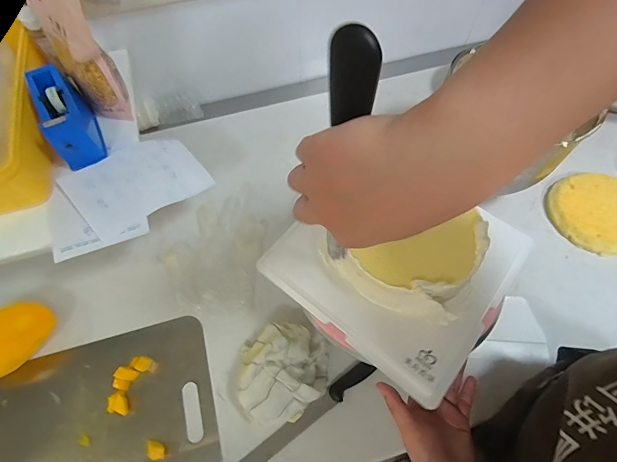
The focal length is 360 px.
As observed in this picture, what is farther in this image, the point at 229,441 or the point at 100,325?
the point at 100,325

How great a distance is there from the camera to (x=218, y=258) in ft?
2.09

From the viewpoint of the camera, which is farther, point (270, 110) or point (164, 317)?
point (270, 110)

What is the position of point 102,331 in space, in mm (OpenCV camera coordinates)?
(-341, 167, 591)

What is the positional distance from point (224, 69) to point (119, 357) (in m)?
0.64

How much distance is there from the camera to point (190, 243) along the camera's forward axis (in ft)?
2.14

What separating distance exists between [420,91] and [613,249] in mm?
510

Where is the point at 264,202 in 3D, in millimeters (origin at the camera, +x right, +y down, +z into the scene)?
(-87, -55, 697)

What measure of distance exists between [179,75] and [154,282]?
0.47m

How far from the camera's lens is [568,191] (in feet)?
2.23

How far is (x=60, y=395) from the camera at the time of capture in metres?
0.55

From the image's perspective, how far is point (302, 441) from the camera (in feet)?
1.71

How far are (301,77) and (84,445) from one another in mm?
833

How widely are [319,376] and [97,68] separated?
0.57m

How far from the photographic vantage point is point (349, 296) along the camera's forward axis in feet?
1.48

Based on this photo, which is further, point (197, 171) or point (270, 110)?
point (270, 110)

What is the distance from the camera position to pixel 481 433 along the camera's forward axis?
492 mm

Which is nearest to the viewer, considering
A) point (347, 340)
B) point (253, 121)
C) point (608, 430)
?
point (608, 430)

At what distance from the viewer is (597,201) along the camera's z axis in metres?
0.67

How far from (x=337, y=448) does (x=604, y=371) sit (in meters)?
0.36

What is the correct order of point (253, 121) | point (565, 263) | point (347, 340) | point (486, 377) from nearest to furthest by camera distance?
point (347, 340), point (486, 377), point (565, 263), point (253, 121)

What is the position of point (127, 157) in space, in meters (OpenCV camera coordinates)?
(-0.282, -0.115, 0.558)

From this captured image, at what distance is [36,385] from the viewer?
55.7 centimetres
